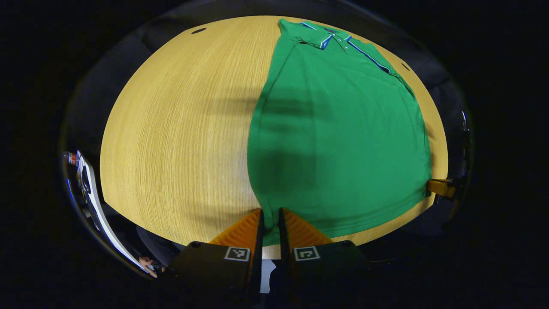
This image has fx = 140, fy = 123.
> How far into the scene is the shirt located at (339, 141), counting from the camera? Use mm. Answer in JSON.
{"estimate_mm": 153}
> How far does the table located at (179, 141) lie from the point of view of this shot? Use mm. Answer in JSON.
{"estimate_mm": 148}
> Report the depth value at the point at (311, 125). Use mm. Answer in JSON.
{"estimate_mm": 153}
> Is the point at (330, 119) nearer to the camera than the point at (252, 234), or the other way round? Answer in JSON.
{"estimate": "point at (252, 234)"}
